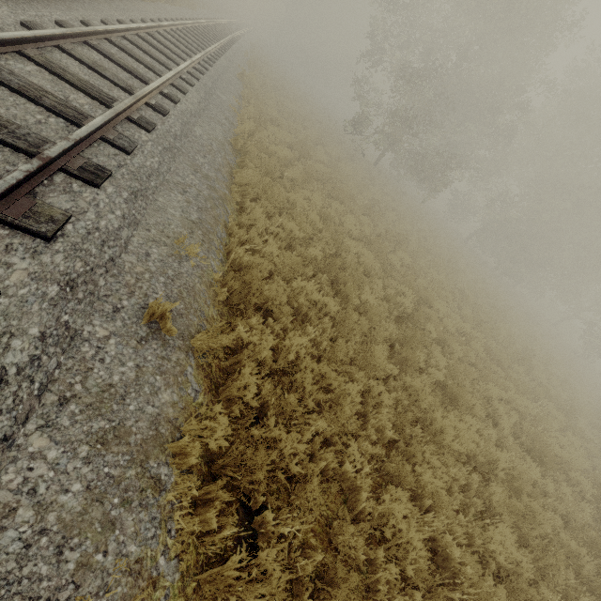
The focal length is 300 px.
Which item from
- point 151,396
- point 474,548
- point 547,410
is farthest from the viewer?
point 547,410

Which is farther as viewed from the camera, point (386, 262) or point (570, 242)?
point (570, 242)

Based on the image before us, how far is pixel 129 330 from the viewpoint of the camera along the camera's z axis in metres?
2.95

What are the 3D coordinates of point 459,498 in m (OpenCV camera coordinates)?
(2.56, 3.18, 4.83)

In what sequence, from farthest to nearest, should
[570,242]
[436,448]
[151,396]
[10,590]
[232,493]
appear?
[570,242] > [436,448] > [232,493] > [151,396] > [10,590]

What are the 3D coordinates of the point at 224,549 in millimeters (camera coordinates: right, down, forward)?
(-682, 2251, 2713)

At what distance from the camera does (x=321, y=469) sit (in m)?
3.49

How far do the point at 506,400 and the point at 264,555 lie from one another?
910cm

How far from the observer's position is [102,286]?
121 inches

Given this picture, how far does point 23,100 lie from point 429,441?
803cm

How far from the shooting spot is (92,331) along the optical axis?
273 centimetres

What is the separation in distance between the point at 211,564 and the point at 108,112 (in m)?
5.99

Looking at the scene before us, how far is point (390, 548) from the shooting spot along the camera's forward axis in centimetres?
360

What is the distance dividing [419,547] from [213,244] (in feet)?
15.9

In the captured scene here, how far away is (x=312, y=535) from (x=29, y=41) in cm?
823

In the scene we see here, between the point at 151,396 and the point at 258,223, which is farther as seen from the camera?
the point at 258,223

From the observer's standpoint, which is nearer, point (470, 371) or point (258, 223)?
point (258, 223)

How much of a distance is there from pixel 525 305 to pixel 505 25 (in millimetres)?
22717

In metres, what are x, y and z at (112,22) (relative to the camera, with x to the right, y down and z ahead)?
(-5.35, -7.90, 8.53)

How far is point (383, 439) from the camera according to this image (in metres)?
4.77

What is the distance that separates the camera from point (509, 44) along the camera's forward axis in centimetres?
1923

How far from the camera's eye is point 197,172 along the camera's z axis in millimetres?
6008
